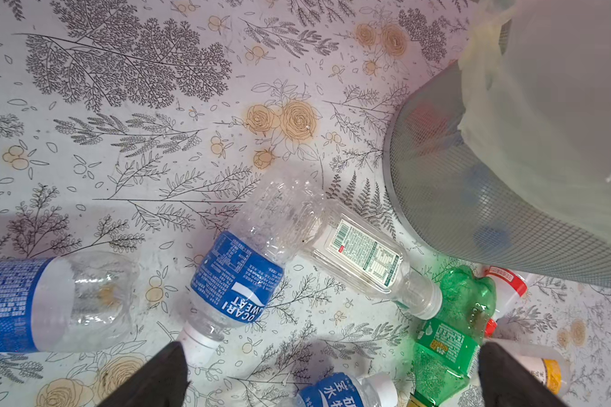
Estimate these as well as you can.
Query: Should the camera pan right to bring the bin at (455, 191) to the centre of the shot?
Result: yes
Query: Which way does the bin at (455, 191) travel if it's shoved outward, away from the photo's middle, right or left?
Result: right
